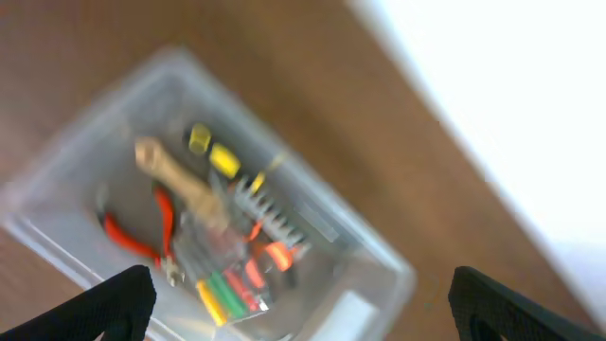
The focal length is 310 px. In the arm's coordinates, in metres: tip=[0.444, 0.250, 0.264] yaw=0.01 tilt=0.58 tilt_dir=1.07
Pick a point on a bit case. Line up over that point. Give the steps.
Bit case: at (232, 283)
Where the gripper would land: (229, 215)
Error right in the picture ≈ 0.005 m
Error up in the picture ≈ -0.078 m
Picture right, in the arm's axes = (cos(yaw), sin(yaw)) = (cos(0.01), sin(0.01)) = (1.000, 0.010)
Picture up, in the arm's axes = (-sin(yaw), cos(yaw)) = (-0.010, 1.000)
Move = error right · picture right + error up · picture up = 0.005 · (1.000, 0.010) + (-0.078) · (-0.010, 1.000) = (0.006, -0.078) m
New position = tip + move = (0.444, 0.250) + (0.006, -0.078) = (0.450, 0.172) m
Distance to move = √(0.006² + (-0.078)²) = 0.078 m
Lined up already (within 0.02 m)? 0.078 ≥ 0.02, so no
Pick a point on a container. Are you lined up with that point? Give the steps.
Container: at (65, 205)
Where the gripper would land: (229, 215)
Error right in the picture ≈ -0.165 m
Error up in the picture ≈ 0.012 m
Picture right, in the arm's axes = (cos(yaw), sin(yaw)) = (cos(0.01), sin(0.01)) = (1.000, 0.010)
Picture up, in the arm's axes = (-sin(yaw), cos(yaw)) = (-0.010, 1.000)
Move = error right · picture right + error up · picture up = -0.165 · (1.000, 0.010) + 0.012 · (-0.010, 1.000) = (-0.165, 0.010) m
New position = tip + move = (0.444, 0.250) + (-0.165, 0.010) = (0.279, 0.260) m
Distance to move = √((-0.165)² + 0.010²) = 0.165 m
Lined up (within 0.02 m)? 0.165 ≥ 0.02, so no
